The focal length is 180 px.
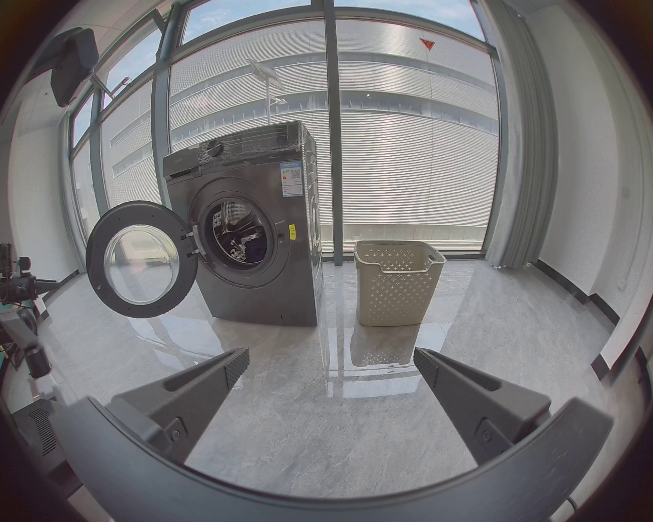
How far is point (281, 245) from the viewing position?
627mm

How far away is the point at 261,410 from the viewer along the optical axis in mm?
465

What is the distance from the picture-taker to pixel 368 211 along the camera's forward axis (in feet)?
4.286

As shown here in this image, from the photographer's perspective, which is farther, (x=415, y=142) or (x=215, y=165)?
(x=415, y=142)

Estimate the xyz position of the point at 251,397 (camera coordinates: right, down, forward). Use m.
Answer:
(-0.272, 0.495, 0.506)

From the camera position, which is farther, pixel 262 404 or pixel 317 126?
pixel 317 126

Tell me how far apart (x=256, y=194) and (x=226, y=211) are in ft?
0.599

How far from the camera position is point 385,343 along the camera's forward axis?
0.711 m

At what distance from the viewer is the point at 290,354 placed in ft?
2.241

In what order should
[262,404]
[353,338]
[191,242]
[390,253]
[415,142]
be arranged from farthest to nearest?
1. [415,142]
2. [390,253]
3. [353,338]
4. [191,242]
5. [262,404]

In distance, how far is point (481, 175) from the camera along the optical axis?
3.640 ft

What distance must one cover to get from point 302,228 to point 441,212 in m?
1.287

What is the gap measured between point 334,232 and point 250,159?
850 mm

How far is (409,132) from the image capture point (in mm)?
1012

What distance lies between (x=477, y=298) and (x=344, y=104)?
1.530 m

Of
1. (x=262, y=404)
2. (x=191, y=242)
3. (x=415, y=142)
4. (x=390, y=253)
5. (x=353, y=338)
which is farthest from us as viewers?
(x=415, y=142)

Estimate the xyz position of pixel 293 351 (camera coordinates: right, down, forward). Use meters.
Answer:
(-0.144, 0.391, 0.696)

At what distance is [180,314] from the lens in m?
0.874

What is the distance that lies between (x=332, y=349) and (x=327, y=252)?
2.884 feet

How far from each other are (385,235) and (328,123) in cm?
95.7

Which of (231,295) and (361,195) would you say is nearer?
(231,295)

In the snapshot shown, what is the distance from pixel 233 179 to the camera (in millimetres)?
523

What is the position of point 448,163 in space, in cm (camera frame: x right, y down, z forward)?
(93.6, -74.8, 109.9)
